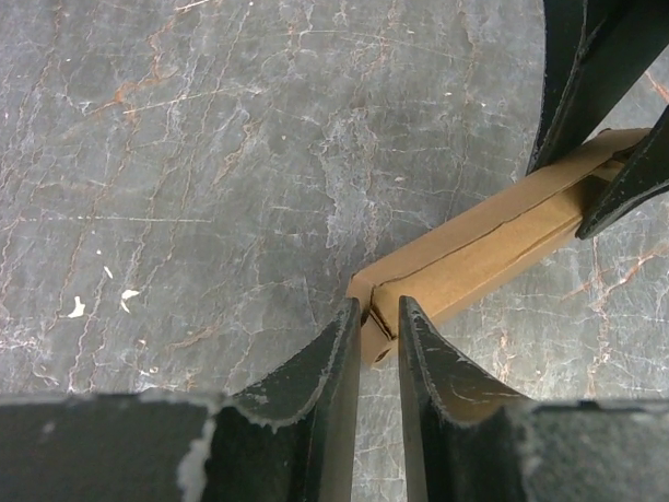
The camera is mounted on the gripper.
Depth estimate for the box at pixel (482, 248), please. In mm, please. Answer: I'd estimate 165mm.
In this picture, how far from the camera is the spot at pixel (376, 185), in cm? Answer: The spot at pixel (376, 185) sits about 27.4cm away.
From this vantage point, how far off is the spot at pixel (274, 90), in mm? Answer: Looks like 302mm.
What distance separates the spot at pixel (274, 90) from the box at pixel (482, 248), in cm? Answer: It comes to 19.2cm.
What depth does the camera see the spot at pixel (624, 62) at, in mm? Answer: 147mm, roughly.
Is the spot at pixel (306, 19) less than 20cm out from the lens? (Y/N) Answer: N
